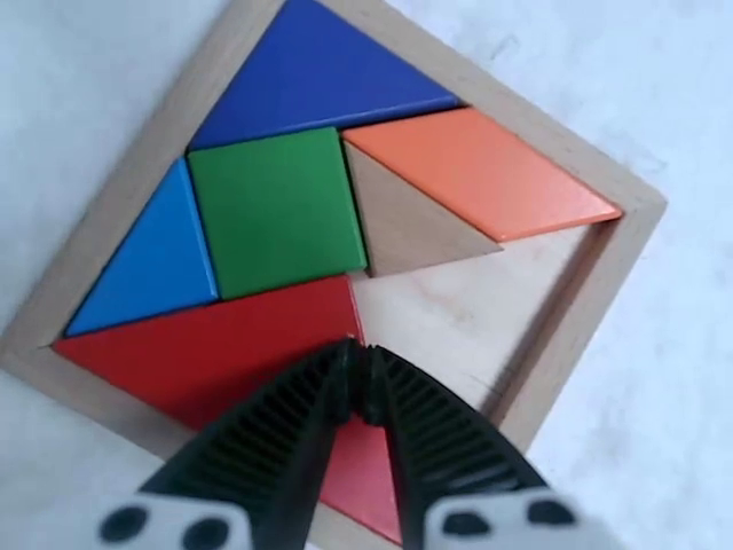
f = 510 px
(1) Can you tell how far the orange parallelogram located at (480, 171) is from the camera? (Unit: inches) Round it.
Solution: About 6 in.
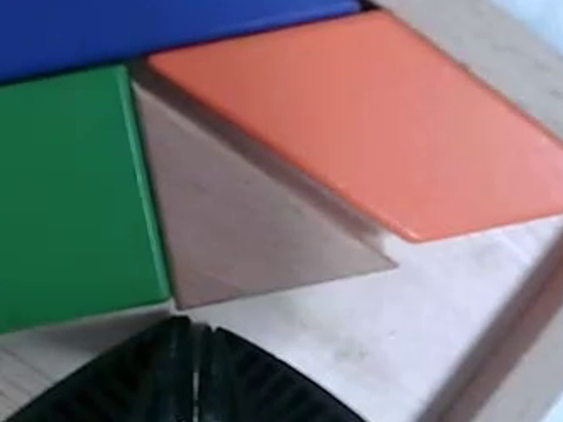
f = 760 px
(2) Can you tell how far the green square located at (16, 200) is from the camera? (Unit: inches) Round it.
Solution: About 4 in.
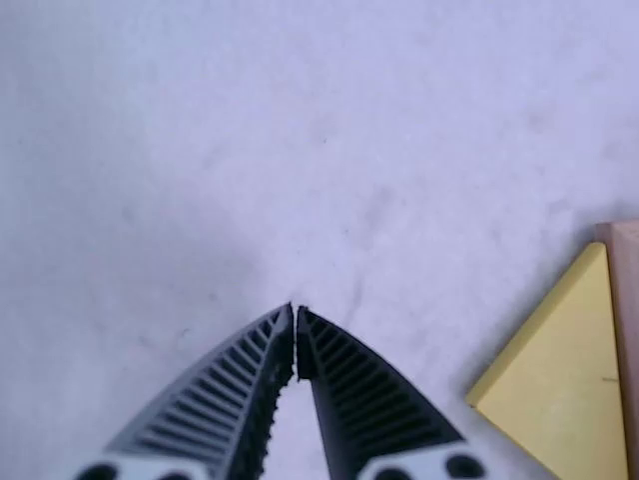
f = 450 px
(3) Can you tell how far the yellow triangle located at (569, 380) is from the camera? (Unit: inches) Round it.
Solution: About 6 in.
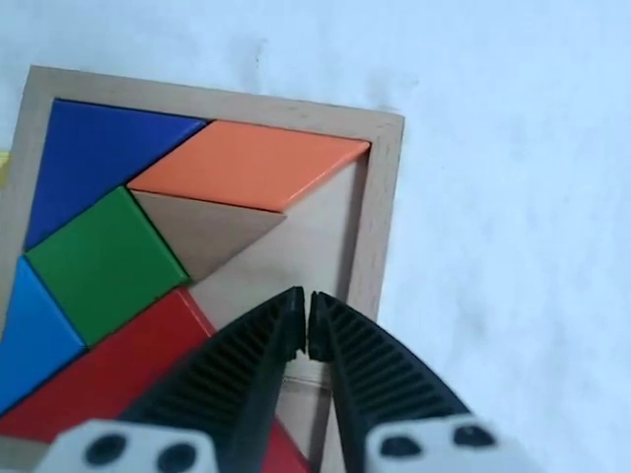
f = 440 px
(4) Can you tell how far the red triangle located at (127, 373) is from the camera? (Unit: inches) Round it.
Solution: About 5 in.
